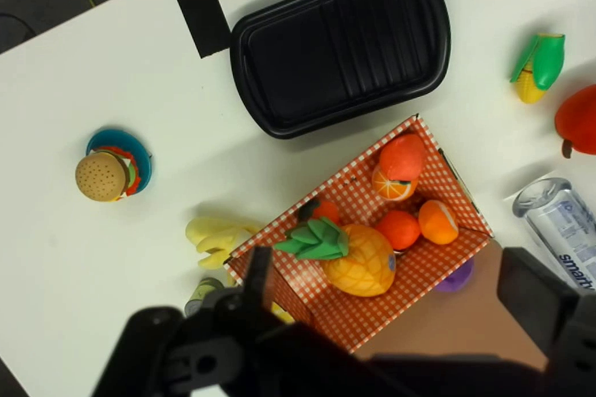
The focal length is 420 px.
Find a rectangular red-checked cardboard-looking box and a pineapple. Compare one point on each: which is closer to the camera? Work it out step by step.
Rectangular red-checked cardboard-looking box: at (348, 317), depth ≈ 53.4 cm
Pineapple: at (353, 250), depth ≈ 47.7 cm
Compare the depths: 47.7 < 53.4
Answer: pineapple
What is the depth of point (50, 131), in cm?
60.8
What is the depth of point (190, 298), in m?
0.689
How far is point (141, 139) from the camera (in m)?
0.595
